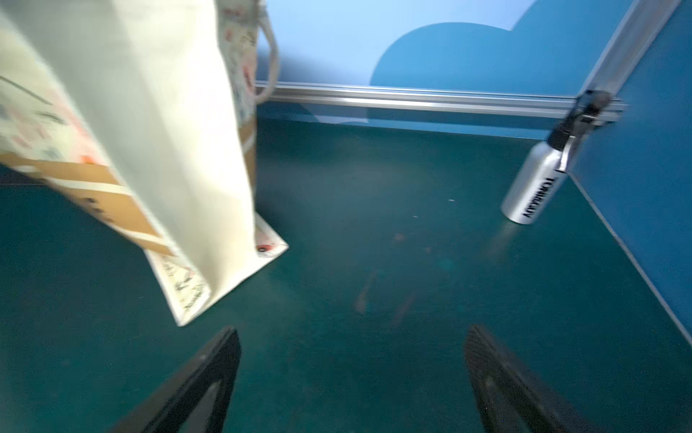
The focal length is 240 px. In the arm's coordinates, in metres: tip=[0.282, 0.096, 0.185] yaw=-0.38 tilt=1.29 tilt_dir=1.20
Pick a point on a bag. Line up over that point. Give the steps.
Bag: pixel (121, 121)
Going straight down, the gripper lands at: (348, 428)
Offset right in the picture ~ -0.173 m
Offset up in the picture ~ 0.142 m
Picture right, in the arm's axes = (cos(yaw), sin(yaw)) = (cos(-0.38), sin(-0.38)) = (0.929, -0.371)
Picture up, in the arm's axes = (-sin(yaw), cos(yaw)) = (0.371, 0.929)
Move = offset right * picture right + offset up * picture up = -0.173 * (0.929, -0.371) + 0.142 * (0.371, 0.929) = (-0.108, 0.196) m
New position = tip + move = (0.282, 0.096) + (-0.108, 0.196) = (0.174, 0.292) m
Length of the move = sqrt((-0.108)**2 + 0.196**2) = 0.224 m
Lined up before moving (within 0.02 m)? 0.224 >= 0.02, so no
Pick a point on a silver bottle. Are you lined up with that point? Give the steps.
Silver bottle: pixel (541, 176)
Going straight down, the gripper lands at: (348, 428)
Offset right in the picture ~ 0.255 m
Offset up in the picture ~ 0.227 m
Picture right, in the arm's axes = (cos(yaw), sin(yaw)) = (cos(-0.38), sin(-0.38)) = (0.929, -0.371)
Picture up, in the arm's axes = (-sin(yaw), cos(yaw)) = (0.371, 0.929)
Move = offset right * picture right + offset up * picture up = 0.255 * (0.929, -0.371) + 0.227 * (0.371, 0.929) = (0.321, 0.116) m
New position = tip + move = (0.282, 0.096) + (0.321, 0.116) = (0.603, 0.212) m
Length of the move = sqrt(0.321**2 + 0.116**2) = 0.341 m
Lined up (within 0.02 m)? 0.341 >= 0.02, so no
